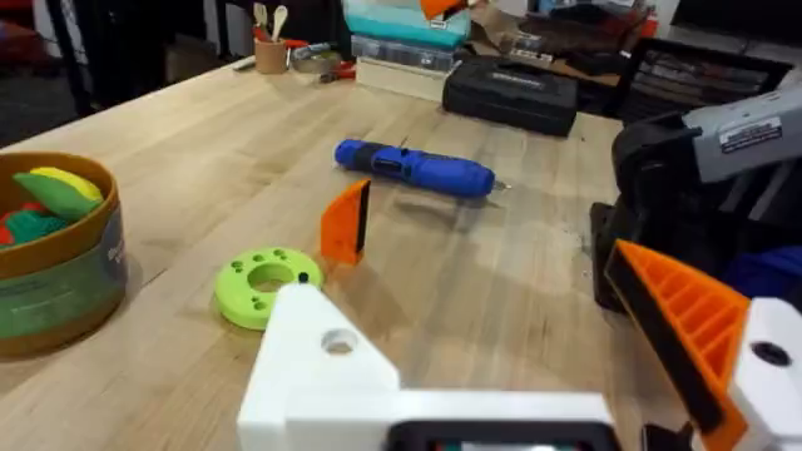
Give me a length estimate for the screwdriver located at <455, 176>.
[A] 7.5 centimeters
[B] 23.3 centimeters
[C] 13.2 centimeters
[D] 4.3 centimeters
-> B
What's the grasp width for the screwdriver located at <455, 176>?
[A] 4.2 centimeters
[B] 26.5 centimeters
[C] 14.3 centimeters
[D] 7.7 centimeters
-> A
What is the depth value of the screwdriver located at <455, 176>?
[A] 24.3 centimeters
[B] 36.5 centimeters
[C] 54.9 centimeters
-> C
